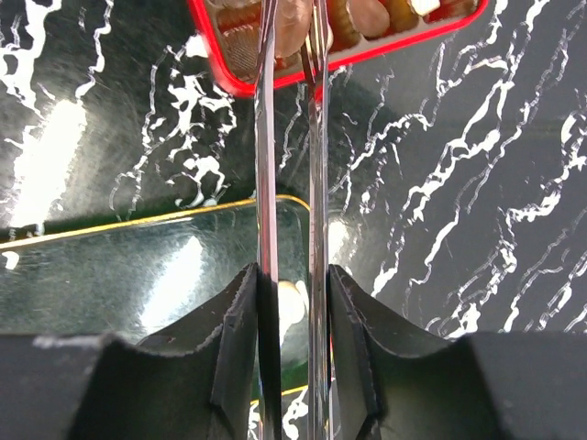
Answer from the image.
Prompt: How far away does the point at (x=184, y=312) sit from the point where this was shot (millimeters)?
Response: around 297 mm

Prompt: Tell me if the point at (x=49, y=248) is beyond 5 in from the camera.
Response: yes

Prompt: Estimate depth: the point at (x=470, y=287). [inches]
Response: around 14.7 in

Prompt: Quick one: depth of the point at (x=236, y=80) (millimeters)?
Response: around 208 mm

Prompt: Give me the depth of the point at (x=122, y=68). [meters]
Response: around 0.241 m

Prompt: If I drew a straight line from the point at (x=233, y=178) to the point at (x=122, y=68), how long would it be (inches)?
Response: around 4.2 in

